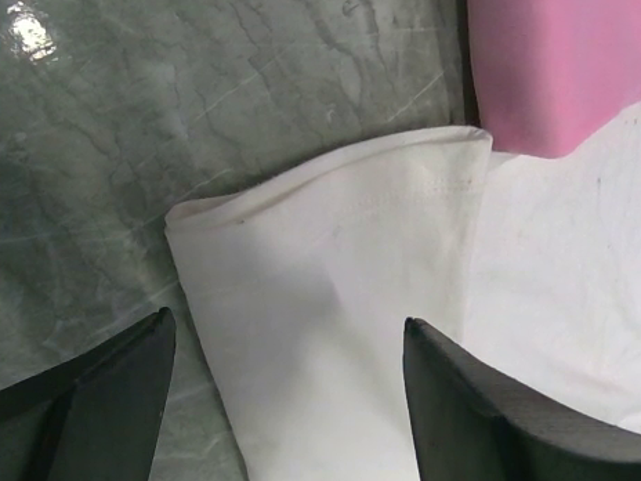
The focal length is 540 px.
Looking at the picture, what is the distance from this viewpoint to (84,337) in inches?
6.29

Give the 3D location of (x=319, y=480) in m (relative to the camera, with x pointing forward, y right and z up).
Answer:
(0.239, 0.000, -0.108)

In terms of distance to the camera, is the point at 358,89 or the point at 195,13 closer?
the point at 195,13

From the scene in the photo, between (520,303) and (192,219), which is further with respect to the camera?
(520,303)

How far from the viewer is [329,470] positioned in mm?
240

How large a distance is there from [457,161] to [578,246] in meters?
0.137

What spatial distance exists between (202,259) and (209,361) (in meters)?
0.043

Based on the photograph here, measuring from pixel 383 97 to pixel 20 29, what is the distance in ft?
0.369

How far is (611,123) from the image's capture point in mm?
269

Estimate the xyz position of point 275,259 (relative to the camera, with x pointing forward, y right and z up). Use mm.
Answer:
(179, -15, -6)

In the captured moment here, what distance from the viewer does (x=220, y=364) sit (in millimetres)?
188

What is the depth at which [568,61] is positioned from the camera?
6.89 inches

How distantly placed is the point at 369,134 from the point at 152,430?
4.72 inches

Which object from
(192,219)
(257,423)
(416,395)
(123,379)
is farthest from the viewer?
(257,423)

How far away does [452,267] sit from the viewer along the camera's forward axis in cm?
22.0

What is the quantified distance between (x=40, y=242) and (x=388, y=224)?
0.374 ft

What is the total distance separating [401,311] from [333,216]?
0.190ft

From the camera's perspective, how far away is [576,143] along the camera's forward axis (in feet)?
0.614

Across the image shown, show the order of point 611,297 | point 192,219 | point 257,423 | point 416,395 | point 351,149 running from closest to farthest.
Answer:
point 416,395, point 192,219, point 351,149, point 257,423, point 611,297

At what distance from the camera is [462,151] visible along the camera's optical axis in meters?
0.185

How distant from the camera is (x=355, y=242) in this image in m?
0.195

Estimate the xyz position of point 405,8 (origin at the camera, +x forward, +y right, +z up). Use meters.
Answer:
(0.183, 0.028, 0.077)

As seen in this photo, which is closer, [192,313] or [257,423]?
[192,313]
